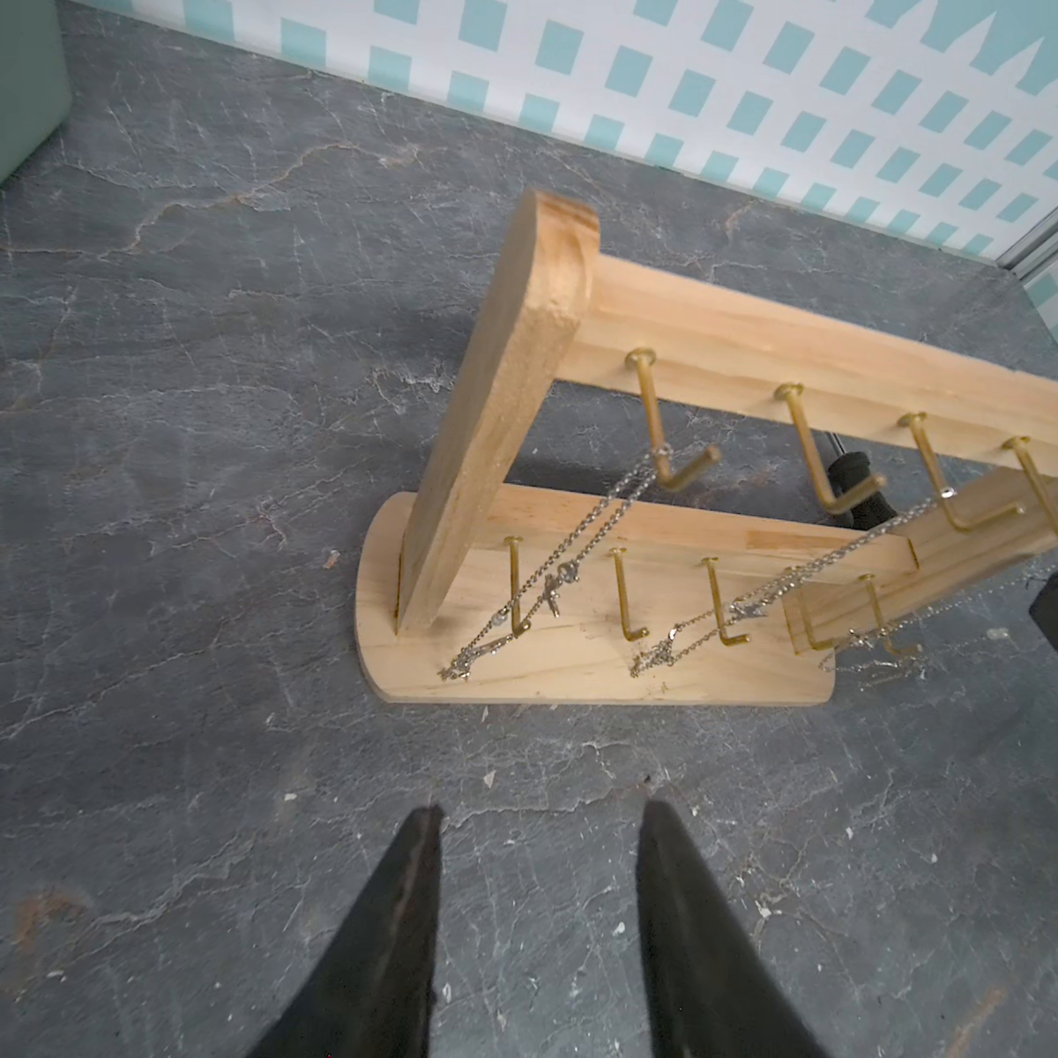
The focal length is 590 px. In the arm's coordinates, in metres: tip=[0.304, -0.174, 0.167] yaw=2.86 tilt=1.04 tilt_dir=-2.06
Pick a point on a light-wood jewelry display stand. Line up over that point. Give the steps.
Light-wood jewelry display stand: pixel (578, 306)
Spot straight below the gripper: (401, 869)
Gap right in the picture ≈ -0.002 m
Gap up in the picture ≈ 0.080 m
Picture right, in the arm's axes = (cos(yaw), sin(yaw)) = (cos(2.86), sin(2.86)) = (-0.961, 0.278)
Picture up, in the arm's axes = (-sin(yaw), cos(yaw)) = (-0.278, -0.961)
Move = gap right * picture right + gap up * picture up = -0.002 * (-0.961, 0.278) + 0.080 * (-0.278, -0.961) = (-0.020, -0.077) m
New position = tip + move = (0.304, -0.174) + (-0.020, -0.077) = (0.284, -0.251) m
Length of the move = sqrt((-0.020)^2 + (-0.077)^2) = 0.080 m
Lined up to begin with (within 0.02 m)? 0.080 >= 0.02, so no
